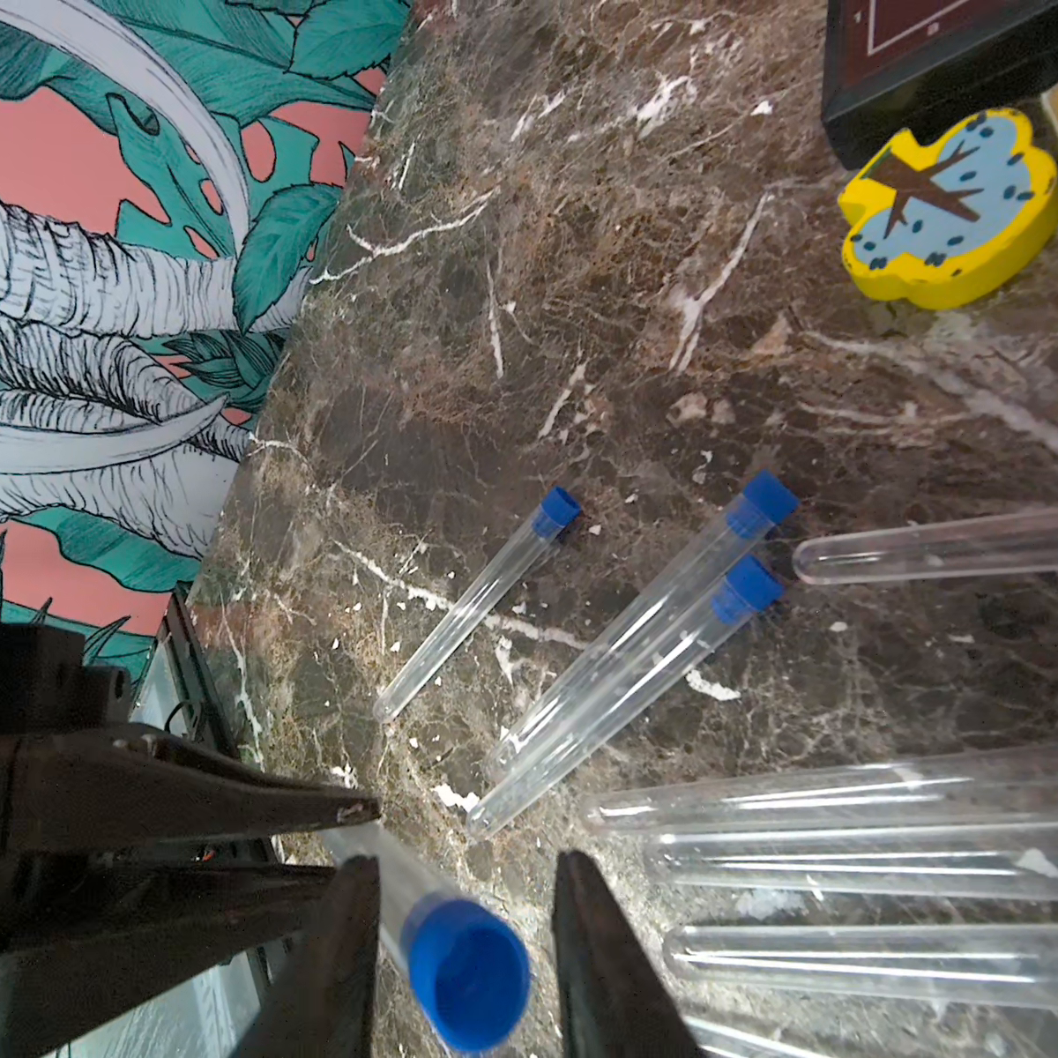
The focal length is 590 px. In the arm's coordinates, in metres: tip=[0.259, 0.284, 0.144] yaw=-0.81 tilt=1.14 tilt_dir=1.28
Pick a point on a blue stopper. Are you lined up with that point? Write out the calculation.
Blue stopper: pixel (467, 960)
Going straight down, the gripper lands at: (461, 882)
Error right in the image: about 0.004 m
Error up in the image: about -0.010 m
Image right, in the arm's axes = (cos(yaw), sin(yaw)) = (cos(-0.81), sin(-0.81)) = (0.689, -0.724)
Image up, in the arm's axes = (-sin(yaw), cos(yaw)) = (0.724, 0.689)
Move = error right * image right + error up * image up = 0.004 * (0.689, -0.724) + (-0.010) * (0.724, 0.689) = (-0.004, -0.010) m
Target = tip + move = (0.259, 0.284) + (-0.004, -0.010) = (0.255, 0.274) m
Length of the move = sqrt((-0.004)^2 + (-0.010)^2) = 0.011 m
Lined up (within 0.02 m)? 0.011 < 0.02, so yes
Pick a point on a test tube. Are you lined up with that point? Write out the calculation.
Test tube: pixel (532, 541)
Going straight down, the gripper lands at: (461, 882)
Error right in the image: about -0.084 m, ignoring height (the point only appears right of the landing spot because of the viewpoint)
Error up in the image: about 0.128 m
Image right, in the arm's axes = (cos(yaw), sin(yaw)) = (cos(-0.81), sin(-0.81)) = (0.689, -0.724)
Image up, in the arm's axes = (-sin(yaw), cos(yaw)) = (0.724, 0.689)
Move = error right * image right + error up * image up = -0.084 * (0.689, -0.724) + 0.128 * (0.724, 0.689) = (0.035, 0.149) m
Target = tip + move = (0.259, 0.284) + (0.035, 0.149) = (0.294, 0.433) m
Length of the move = sqrt(0.035^2 + 0.149^2) = 0.153 m
Lined up (within 0.02 m)? 0.153 >= 0.02, so no
